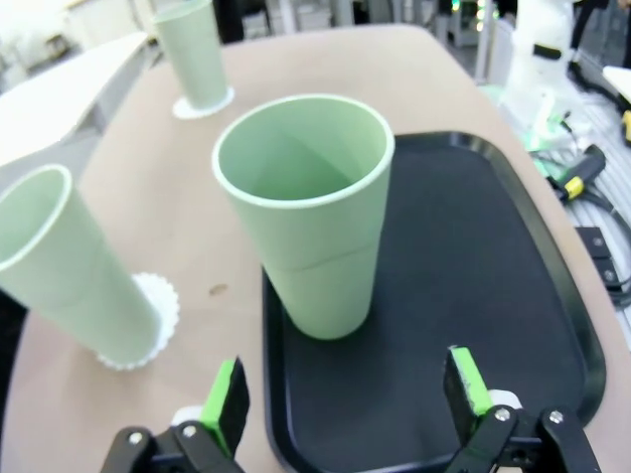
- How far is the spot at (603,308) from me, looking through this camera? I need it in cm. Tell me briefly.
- From where the picture was taken, the spot at (603,308) is about 25.1 cm away.
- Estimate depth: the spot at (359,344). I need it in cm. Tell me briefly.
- From where the picture was taken, the spot at (359,344) is about 26.8 cm away.
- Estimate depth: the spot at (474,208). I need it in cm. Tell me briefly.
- The distance between the lens and the spot at (474,208) is 33.5 cm.
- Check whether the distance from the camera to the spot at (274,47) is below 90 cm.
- Yes
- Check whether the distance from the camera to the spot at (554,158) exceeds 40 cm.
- Yes
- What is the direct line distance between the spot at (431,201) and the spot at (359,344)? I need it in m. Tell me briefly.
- The straight-line distance between the spot at (431,201) and the spot at (359,344) is 0.161 m.
